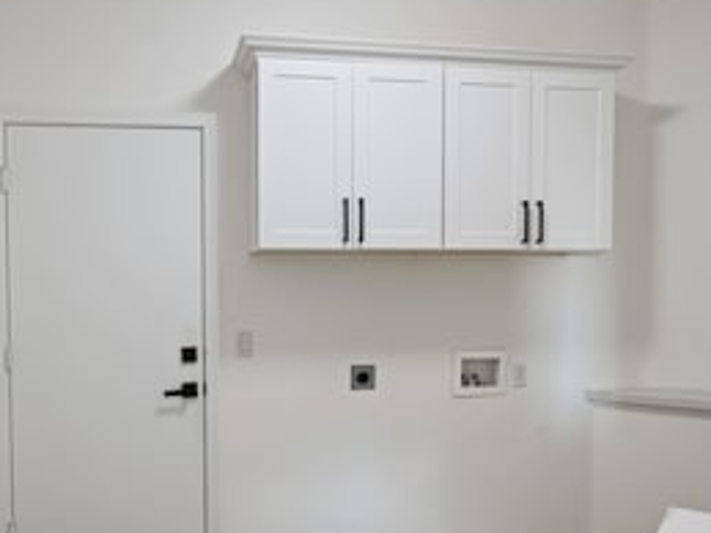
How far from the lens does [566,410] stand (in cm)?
348

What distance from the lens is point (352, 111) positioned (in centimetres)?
287

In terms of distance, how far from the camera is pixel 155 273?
2906 millimetres

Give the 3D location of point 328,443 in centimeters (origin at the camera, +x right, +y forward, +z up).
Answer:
(-16, 315, -83)

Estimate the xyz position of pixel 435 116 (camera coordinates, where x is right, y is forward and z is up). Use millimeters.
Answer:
(306, 2971, 630)

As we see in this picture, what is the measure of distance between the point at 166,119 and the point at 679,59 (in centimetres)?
244

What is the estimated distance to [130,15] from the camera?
113 inches

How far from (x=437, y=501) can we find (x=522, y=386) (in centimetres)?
69

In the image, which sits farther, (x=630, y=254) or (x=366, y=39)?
(x=630, y=254)

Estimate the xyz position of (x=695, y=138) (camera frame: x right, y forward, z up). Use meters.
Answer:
(1.56, 3.48, 0.60)

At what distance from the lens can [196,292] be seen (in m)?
2.95

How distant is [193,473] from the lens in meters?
2.95

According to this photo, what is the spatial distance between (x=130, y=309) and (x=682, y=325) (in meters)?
2.60

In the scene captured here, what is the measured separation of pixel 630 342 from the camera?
3.54m

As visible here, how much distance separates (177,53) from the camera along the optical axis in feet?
9.61

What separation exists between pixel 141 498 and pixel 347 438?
38.4 inches

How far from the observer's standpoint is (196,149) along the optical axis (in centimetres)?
295

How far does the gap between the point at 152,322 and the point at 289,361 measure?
2.13ft

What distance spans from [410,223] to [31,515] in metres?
2.06

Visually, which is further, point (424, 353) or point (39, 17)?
point (424, 353)
